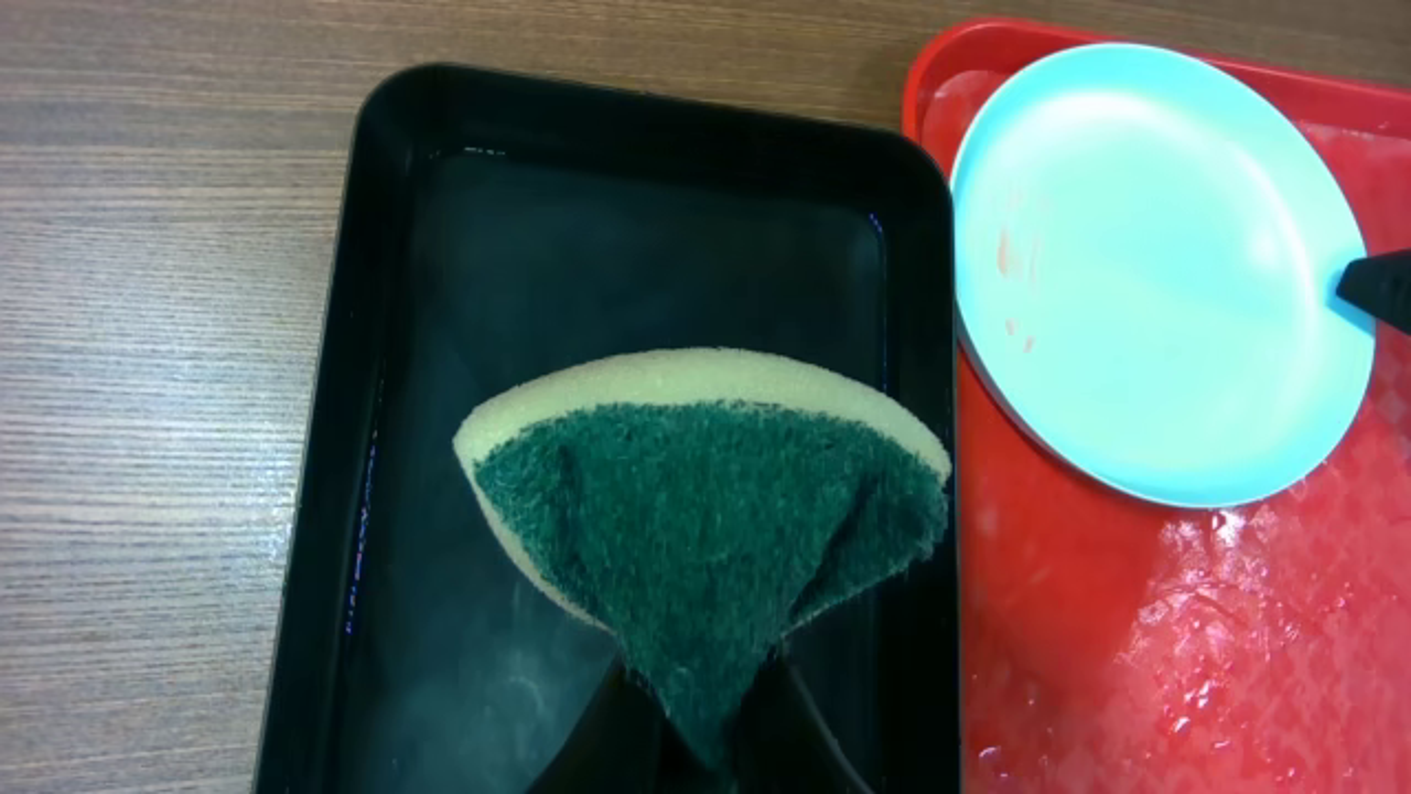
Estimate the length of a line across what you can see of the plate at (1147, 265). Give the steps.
Physical span ≈ 19.0 cm
Edge pixels: (1154, 47), (1173, 506)
Apparent span = √((1173 - 1154)² + (506 - 47)²) = 459 px
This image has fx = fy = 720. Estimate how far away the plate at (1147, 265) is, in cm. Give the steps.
Depth = focal length · physical span / apparent span = 720 · 19.0 / 459 = 29.8 cm
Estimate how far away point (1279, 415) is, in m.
0.289
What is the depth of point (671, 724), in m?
0.073
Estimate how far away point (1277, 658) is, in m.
0.270
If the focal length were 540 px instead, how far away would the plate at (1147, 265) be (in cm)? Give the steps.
Depth = focal length · physical span / apparent span = 540 · 19.0 / 459 = 22.4 cm
